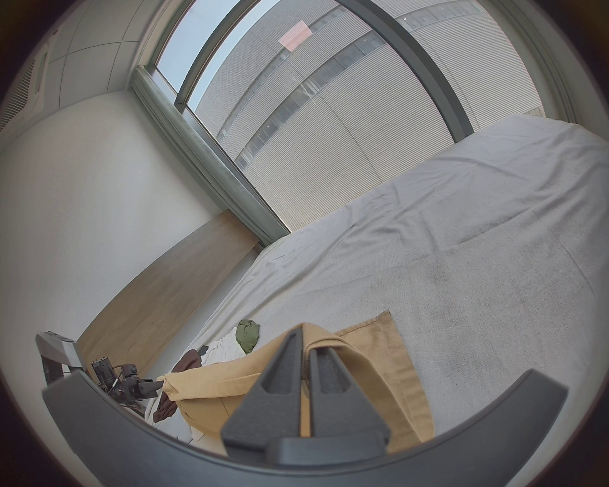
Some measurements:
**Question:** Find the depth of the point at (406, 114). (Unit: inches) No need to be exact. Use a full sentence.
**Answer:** Along the camera's viewing axis, the point at (406, 114) is 26 inches out.

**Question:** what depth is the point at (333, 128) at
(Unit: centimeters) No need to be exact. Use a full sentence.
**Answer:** The distance from the camera to the point at (333, 128) is 86 centimeters.

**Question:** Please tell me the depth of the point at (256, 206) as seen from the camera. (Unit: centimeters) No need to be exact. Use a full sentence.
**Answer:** The point at (256, 206) appears at a camera distance of 122 centimeters.

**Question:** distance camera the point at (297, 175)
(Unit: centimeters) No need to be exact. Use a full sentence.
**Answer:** Measured from the camera, the point at (297, 175) is 111 centimeters away.

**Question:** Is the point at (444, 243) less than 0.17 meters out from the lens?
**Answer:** no

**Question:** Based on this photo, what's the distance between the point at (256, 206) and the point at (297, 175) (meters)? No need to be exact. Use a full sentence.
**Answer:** The segment joining the point at (256, 206) and the point at (297, 175) has a length of 0.39 meters.

